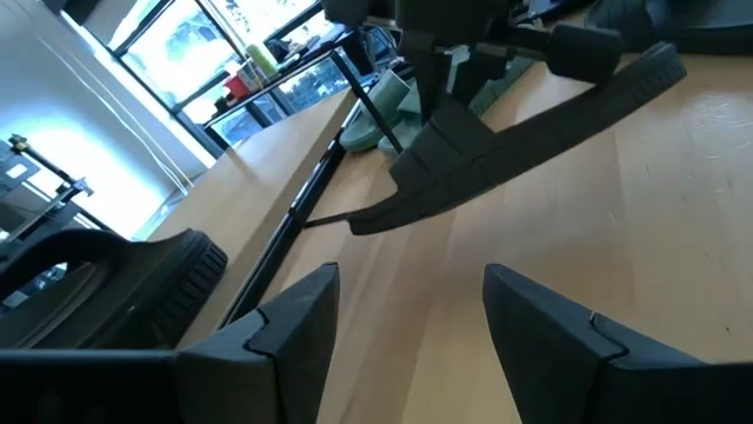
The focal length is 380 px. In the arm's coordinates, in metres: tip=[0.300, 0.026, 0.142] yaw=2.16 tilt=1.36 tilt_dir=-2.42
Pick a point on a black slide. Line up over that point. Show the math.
Black slide: at (704, 25)
Where the gripper would land: below the image
Error right in the image ≈ 0.250 m
Error up in the image ≈ 0.289 m
Image right, in the arm's axes = (cos(yaw), sin(yaw)) = (cos(2.16), sin(2.16)) = (-0.556, 0.831)
Image up, in the arm's axes = (-sin(yaw), cos(yaw)) = (-0.831, -0.556)
Move = error right · image right + error up · image up = 0.250 · (-0.556, 0.831) + 0.289 · (-0.831, -0.556) = (-0.379, 0.047) m
Goal = tip + move = (0.300, 0.026) + (-0.379, 0.047) = (-0.079, 0.073) m
Distance to move = √((-0.379)² + 0.047²) = 0.382 m
Already lined up (within 0.02 m)? 0.382 ≥ 0.02, so no
